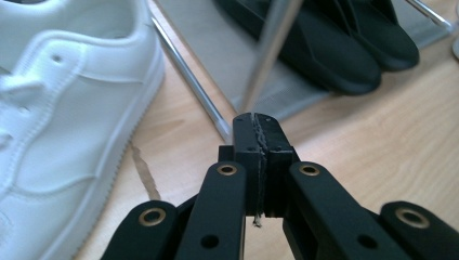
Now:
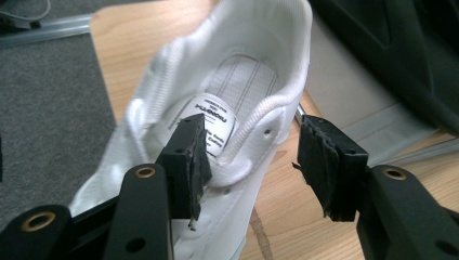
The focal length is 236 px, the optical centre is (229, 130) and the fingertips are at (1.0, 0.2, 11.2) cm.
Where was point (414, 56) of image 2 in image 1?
[292, 28]
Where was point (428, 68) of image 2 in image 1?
[304, 37]
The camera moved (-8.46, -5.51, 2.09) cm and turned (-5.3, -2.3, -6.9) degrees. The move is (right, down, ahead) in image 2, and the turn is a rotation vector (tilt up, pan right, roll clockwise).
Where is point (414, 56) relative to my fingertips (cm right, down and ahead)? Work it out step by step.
Same point in image 1: (292, 28)
Lens distortion: small
With the camera's turn undone = (292, 28) rotated by (5.3, 2.3, 6.9) degrees = (319, 9)
Shift in x = 319 - 414 = -95 px
Pixels from centre = 319 - 229 = 90 px
Depth = (focal length * move right - pixels from centre * move ahead) / shift = (236 * (-8.46) - 90 * 2.09) / (-95) = (-1996.56 - 188.1) / (-95) = -2184.66 / (-95) = 23.0 cm
Right of the camera ~ 18.2 cm
Down from the camera ~ -7.3 cm
From the fingertips = (right, down, depth) - fingertips = (18.2, -7.3, 23.0) - (1.0, 0.2, 11.2) = (17.2, -7.5, 11.8) cm
Between the fingers? no
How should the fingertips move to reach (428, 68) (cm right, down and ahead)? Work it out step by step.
Same point in image 1: (304, 37)
Lens distortion: small
With the camera's turn undone = (304, 37) rotated by (5.3, 2.3, 6.9) degrees = (331, 20)
Shift in x = 331 - 428 = -97 px
Pixels from centre = 331 - 229 = 102 px
Depth = (focal length * move right - pixels from centre * move ahead) / shift = (236 * (-8.46) - 102 * 2.09) / (-97) = (-1996.56 - 213.18) / (-97) = -2209.74 / (-97) = 22.8 cm
Right of the camera ~ 19.4 cm
Down from the camera ~ -6.0 cm
From the fingertips = (right, down, depth) - fingertips = (19.4, -6.0, 22.8) - (1.0, 0.2, 11.2) = (18.4, -6.2, 11.6) cm
Between the fingers? no
